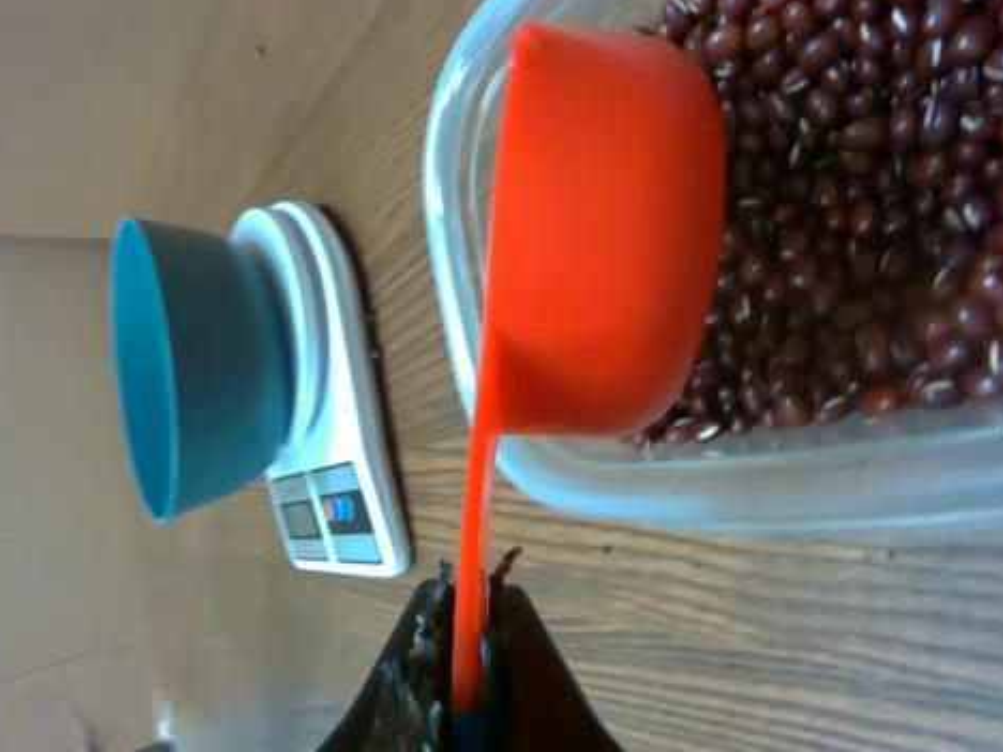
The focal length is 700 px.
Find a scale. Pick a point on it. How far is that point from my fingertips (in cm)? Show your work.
Where the fingertips would meet: at (488, 618), depth ≈ 9.5 cm
Scale: at (331, 474), depth ≈ 38.2 cm
Forward = object depth - fingertip depth = 38.2 - 9.5 = 28.7 cm
Right of the fingertips ≈ -8.7 cm
Down from the fingertips ≈ 2.6 cm
Straight-line distance = √(forward² + right² + down²) = √(28.7² + (-8.7)² + 2.6²) = 30.1 cm
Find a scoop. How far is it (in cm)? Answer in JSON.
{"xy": [607, 198], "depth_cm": 9.4}
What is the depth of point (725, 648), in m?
0.205
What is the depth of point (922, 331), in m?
0.119
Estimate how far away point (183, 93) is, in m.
0.665
